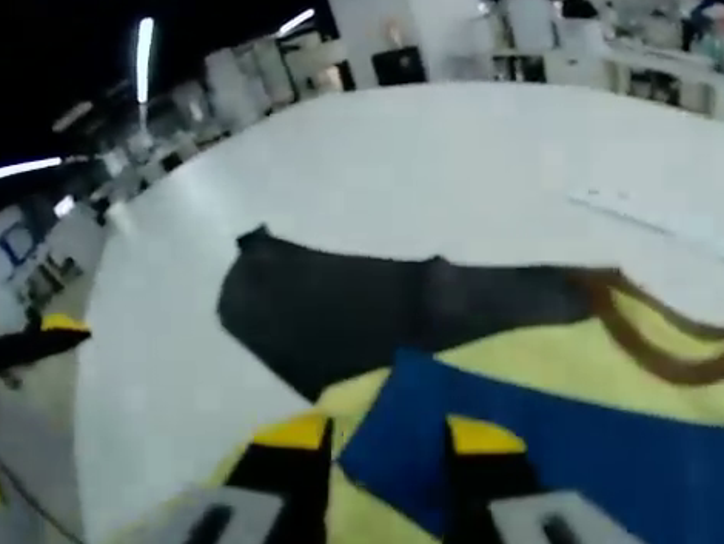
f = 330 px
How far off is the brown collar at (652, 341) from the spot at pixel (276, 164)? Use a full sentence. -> From the spot at pixel (276, 164) to the brown collar at (652, 341) it is 0.708 metres.
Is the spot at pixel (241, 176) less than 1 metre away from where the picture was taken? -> Yep
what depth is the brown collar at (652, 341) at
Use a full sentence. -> The brown collar at (652, 341) appears at a camera distance of 0.139 metres.
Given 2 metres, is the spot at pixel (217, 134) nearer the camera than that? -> Nope
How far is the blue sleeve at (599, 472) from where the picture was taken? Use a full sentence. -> The blue sleeve at (599, 472) lies at roughly 0.104 metres from the camera.
